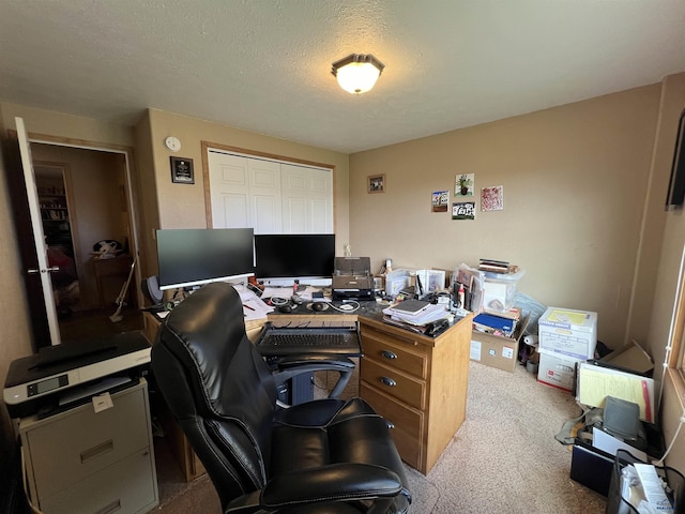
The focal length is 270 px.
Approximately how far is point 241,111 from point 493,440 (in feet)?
10.7

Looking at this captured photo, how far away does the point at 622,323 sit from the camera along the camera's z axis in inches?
89.0

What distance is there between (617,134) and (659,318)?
1.45 metres

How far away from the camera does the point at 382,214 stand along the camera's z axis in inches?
151

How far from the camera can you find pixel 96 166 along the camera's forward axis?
3980mm

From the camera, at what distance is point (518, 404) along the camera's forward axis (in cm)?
208

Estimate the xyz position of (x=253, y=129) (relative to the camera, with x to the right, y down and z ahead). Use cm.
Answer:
(-99, -141, 298)

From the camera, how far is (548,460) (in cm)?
159

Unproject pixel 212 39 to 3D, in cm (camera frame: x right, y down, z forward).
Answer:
(-71, -120, 149)

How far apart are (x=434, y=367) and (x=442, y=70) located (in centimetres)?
188

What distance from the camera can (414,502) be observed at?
1343 mm

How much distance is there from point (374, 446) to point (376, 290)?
120 cm

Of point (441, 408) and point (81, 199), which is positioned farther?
point (81, 199)

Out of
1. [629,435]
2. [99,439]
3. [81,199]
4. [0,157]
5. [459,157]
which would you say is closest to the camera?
[99,439]

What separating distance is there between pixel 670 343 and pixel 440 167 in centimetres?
237

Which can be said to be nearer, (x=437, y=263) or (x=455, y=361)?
(x=455, y=361)

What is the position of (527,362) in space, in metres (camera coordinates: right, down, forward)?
(1.73, 0.99, 2.53)

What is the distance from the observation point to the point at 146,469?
1277 millimetres

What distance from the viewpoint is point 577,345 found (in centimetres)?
214

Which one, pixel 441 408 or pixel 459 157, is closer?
pixel 441 408

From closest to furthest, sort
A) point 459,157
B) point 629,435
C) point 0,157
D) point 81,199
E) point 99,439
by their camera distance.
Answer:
point 99,439
point 629,435
point 0,157
point 459,157
point 81,199

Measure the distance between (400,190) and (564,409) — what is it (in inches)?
107

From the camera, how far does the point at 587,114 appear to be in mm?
2283
